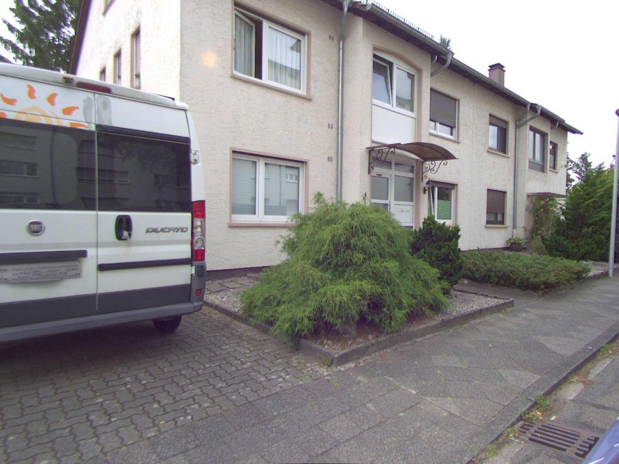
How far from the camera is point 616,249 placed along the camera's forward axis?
10508 millimetres

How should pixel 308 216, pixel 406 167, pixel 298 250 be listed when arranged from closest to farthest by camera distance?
pixel 298 250
pixel 308 216
pixel 406 167

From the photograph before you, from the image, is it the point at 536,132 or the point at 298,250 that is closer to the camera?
the point at 298,250

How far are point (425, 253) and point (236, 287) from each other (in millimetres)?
3259

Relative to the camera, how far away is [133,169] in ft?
11.8

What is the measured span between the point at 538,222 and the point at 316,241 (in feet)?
45.5

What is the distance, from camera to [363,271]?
437 centimetres

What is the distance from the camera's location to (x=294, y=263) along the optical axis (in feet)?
15.5

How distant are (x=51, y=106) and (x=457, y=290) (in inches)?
255

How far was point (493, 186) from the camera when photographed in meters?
14.4

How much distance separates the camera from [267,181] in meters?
8.18

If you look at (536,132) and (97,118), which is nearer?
(97,118)

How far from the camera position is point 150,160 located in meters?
3.68

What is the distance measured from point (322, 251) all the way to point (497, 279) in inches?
200

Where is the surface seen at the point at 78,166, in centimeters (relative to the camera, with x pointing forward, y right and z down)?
(328, -193, -53)

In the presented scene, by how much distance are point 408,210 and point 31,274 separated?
28.2 feet

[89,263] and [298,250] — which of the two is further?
[298,250]

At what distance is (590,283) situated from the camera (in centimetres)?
893

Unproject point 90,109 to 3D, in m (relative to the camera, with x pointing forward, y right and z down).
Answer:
(3.39, -1.90, -1.02)

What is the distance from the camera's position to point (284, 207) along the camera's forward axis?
850 centimetres

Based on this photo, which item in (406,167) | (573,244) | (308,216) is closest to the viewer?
(308,216)

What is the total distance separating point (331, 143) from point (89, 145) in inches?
250

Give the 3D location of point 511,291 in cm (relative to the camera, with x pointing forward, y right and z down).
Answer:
(755, 404, 115)
